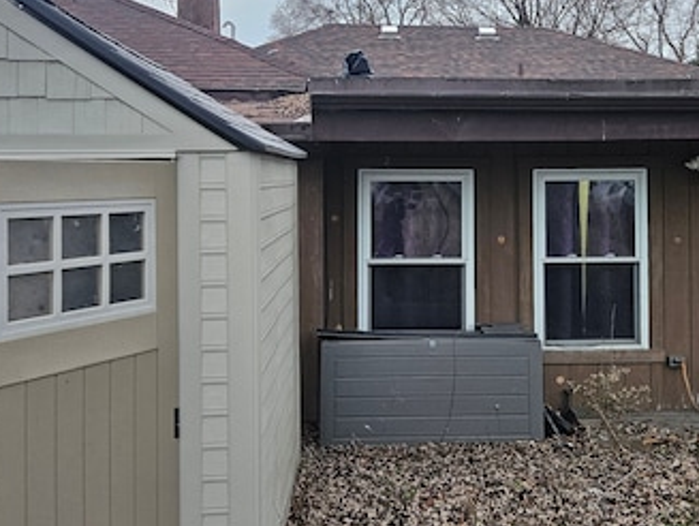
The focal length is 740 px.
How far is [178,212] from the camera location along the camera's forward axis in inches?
120

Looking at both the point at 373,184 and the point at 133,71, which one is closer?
the point at 133,71

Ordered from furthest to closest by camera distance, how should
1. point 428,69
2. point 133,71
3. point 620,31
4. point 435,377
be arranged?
1. point 620,31
2. point 428,69
3. point 435,377
4. point 133,71

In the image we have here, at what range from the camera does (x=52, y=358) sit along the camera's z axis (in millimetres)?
2836

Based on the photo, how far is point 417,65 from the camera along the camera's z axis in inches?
353

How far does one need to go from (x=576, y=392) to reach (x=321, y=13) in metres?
19.3

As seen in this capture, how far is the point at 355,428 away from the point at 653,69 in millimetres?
5944

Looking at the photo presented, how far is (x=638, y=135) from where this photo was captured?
529 centimetres

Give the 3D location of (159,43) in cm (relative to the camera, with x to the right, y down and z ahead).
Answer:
(-217, -255, 869)

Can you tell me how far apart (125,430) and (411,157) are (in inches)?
144

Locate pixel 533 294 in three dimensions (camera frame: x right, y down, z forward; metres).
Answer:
(1.56, 0.26, 6.21)

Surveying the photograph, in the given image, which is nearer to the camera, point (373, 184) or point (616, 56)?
point (373, 184)

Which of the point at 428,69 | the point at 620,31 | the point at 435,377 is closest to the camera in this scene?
the point at 435,377

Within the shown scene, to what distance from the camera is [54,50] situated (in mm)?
2895

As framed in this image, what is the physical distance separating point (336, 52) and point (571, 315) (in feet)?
17.4

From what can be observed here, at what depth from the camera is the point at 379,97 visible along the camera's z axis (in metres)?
5.16

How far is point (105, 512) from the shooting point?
3007mm

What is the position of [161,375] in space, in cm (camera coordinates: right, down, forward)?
(-72, 42, 313)

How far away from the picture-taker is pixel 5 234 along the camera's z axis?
2.73 m

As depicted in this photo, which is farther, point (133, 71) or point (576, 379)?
point (576, 379)

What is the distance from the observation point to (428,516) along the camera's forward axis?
4.44 m

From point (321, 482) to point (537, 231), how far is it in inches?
104

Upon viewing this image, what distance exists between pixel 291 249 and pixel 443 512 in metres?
1.92
